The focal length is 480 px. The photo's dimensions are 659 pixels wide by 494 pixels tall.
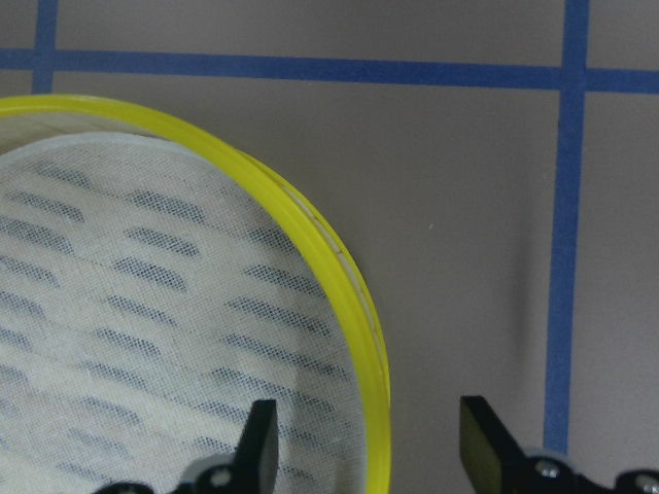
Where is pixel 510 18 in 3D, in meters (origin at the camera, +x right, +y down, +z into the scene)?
(0.076, -0.097, 0.202)

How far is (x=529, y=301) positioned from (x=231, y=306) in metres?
0.123

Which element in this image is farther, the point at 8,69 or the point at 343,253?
the point at 8,69

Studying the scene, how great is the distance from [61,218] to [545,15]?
21.7 cm

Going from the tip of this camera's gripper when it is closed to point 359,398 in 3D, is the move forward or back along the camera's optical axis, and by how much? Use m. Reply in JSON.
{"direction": "forward", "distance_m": 0.019}

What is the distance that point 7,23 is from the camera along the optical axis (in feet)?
0.730

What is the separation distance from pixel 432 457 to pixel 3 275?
0.634 feet

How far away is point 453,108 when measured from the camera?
0.204 m

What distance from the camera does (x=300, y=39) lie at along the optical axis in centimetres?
21.0

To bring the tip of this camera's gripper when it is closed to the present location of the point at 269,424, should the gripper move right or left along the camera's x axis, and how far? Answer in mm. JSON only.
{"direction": "left", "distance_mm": 29}

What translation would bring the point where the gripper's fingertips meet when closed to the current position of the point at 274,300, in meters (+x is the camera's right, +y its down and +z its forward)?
(-0.034, -0.037, 0.025)

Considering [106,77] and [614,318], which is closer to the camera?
[614,318]

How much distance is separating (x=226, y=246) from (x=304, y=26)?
104 mm

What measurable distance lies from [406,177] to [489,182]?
0.115ft

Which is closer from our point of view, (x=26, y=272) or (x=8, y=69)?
(x=26, y=272)

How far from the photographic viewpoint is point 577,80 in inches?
7.85

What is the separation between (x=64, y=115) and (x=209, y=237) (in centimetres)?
6.5

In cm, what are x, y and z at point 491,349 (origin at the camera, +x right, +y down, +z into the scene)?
(6.7, 4.3, 20.1)

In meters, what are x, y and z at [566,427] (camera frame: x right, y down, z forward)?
(0.097, 0.075, 0.198)

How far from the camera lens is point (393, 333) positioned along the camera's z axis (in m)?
0.205

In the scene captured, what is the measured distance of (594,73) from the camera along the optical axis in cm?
19.9

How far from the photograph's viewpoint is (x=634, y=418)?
19.6cm

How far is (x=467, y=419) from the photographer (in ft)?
0.473

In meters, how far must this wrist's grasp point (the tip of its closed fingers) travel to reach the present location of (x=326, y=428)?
0.027

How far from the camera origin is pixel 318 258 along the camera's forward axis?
0.477 feet
